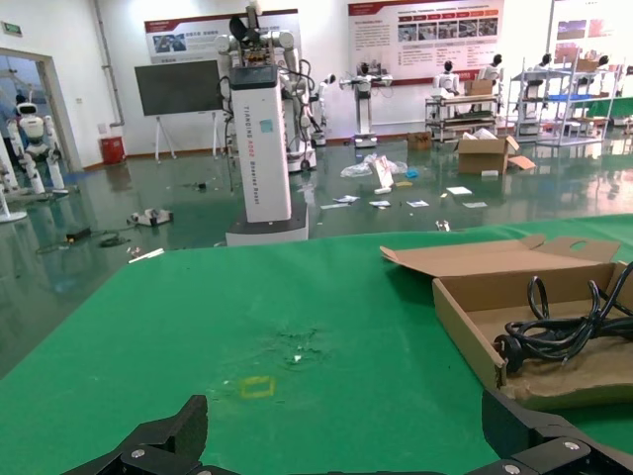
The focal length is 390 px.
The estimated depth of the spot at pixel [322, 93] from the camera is 6.13 m.
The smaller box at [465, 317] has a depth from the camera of 0.43 m.
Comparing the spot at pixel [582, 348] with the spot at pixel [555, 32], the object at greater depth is the spot at pixel [555, 32].
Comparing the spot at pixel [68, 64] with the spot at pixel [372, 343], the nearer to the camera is the spot at pixel [372, 343].
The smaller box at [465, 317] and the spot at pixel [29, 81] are 6.79 m apart.
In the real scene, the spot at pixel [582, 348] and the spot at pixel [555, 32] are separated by 6.84 m, point to point.
